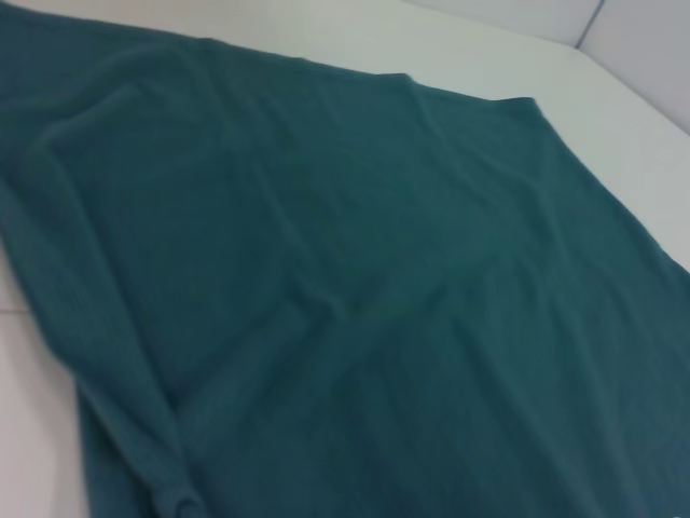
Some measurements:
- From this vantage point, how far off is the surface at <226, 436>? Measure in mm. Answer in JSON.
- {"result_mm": 261}
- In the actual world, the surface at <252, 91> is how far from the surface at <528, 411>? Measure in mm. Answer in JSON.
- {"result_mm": 317}
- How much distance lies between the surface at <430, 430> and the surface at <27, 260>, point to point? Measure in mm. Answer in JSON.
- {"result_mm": 198}
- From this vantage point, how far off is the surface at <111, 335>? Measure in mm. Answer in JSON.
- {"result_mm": 281}
